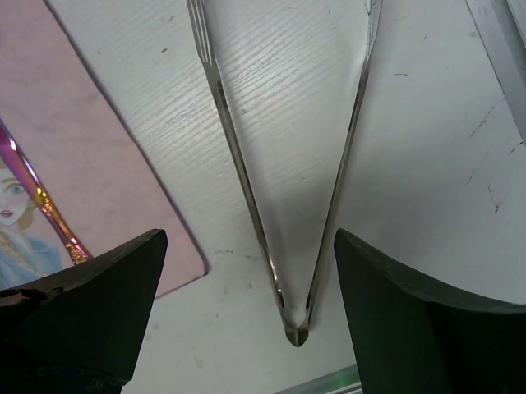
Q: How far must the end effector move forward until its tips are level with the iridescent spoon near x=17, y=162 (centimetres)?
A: 11.2
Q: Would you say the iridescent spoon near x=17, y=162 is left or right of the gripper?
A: left
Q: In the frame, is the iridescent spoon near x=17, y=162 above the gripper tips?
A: yes
